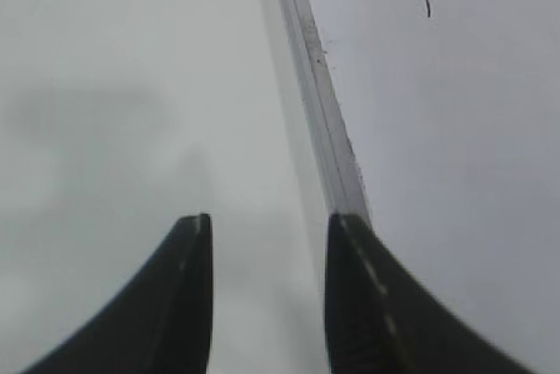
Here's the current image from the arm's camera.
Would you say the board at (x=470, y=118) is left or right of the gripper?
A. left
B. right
B.
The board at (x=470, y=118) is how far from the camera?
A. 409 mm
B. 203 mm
A.
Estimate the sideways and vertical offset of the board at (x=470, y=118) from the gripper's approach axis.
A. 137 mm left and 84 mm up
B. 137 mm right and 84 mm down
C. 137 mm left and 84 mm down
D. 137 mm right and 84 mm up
B.
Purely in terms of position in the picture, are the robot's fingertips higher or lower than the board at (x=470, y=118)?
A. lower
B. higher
A.
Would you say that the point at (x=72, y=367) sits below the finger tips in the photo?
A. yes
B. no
A.
